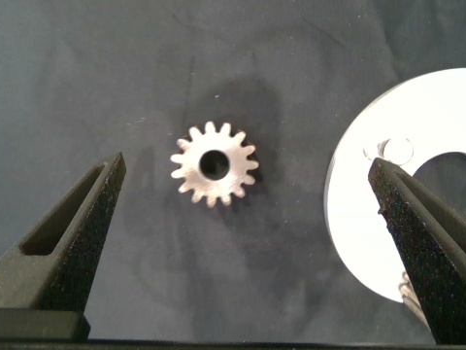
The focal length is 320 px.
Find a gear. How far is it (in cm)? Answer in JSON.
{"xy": [216, 164], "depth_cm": 17.6}
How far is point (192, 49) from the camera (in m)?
0.168
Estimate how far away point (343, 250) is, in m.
0.185
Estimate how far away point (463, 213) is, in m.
0.187
